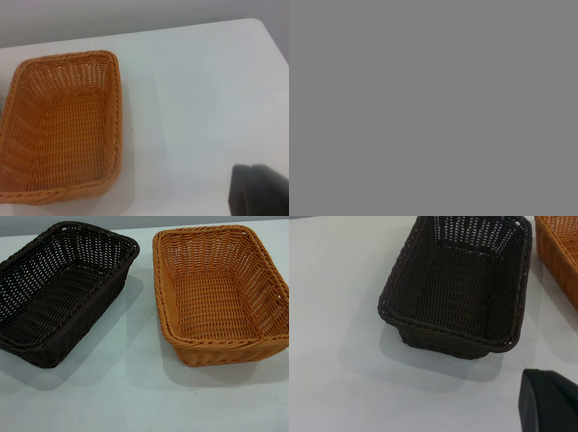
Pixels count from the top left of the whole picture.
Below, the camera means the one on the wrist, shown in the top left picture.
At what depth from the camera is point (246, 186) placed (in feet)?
0.328

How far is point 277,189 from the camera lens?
112mm

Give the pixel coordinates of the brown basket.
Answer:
(63, 131)
